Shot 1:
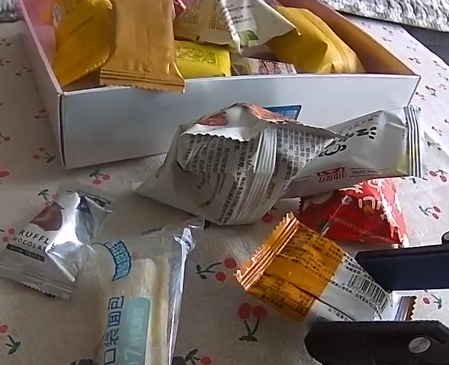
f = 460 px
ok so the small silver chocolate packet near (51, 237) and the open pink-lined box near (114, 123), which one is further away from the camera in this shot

The open pink-lined box

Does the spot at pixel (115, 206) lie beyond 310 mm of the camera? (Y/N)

N

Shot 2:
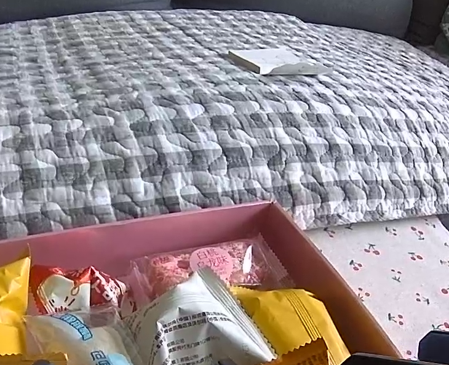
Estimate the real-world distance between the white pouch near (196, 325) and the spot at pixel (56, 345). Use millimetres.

66 mm

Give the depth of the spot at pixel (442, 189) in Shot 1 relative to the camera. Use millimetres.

293 mm

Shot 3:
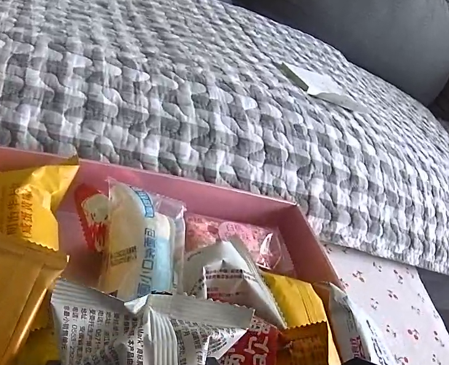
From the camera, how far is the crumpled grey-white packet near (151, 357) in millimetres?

127 mm

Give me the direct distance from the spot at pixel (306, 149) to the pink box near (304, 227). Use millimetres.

96 mm

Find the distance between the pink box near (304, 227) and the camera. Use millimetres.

350 mm

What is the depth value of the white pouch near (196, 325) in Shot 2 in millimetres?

205 mm

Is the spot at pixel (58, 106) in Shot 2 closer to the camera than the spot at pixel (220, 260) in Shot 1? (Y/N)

N

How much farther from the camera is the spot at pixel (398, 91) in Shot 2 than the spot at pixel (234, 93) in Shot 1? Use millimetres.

266 mm

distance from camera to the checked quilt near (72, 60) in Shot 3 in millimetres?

354 mm

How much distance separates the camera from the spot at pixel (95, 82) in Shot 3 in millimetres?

348 mm

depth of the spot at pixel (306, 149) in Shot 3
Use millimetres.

419 mm

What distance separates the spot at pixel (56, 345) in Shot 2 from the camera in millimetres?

191 mm

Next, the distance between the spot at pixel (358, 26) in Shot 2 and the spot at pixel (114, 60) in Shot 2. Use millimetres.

634 mm

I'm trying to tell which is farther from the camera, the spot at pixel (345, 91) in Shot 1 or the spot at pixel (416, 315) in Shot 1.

The spot at pixel (345, 91) in Shot 1

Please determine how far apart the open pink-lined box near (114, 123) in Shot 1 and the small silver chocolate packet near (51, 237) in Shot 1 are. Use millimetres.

69 mm

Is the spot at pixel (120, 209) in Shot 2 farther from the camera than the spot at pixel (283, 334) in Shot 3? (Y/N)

Y

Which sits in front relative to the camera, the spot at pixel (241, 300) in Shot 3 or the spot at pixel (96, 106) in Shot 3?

The spot at pixel (241, 300) in Shot 3

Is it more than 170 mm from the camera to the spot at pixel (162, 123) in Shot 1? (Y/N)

Y

